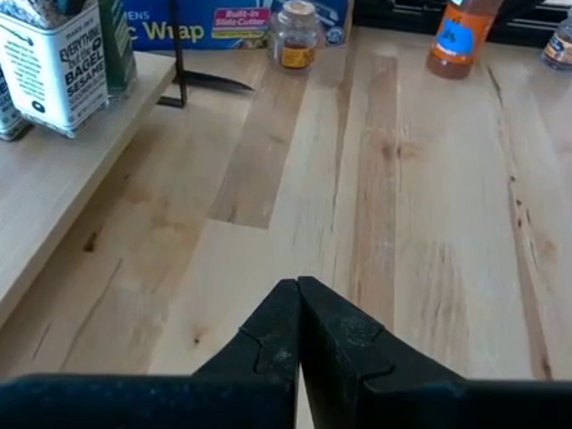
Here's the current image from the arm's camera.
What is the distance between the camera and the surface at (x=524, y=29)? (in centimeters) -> roughly 47.5 centimeters
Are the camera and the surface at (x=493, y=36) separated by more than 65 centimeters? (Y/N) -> N
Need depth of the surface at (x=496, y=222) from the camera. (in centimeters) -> roughly 31.0 centimeters
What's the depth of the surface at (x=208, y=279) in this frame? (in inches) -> roughly 10.2 inches
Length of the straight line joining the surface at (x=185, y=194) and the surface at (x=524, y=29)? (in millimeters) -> roughly 421 millimeters
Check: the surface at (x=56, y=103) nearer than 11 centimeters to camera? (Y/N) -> N
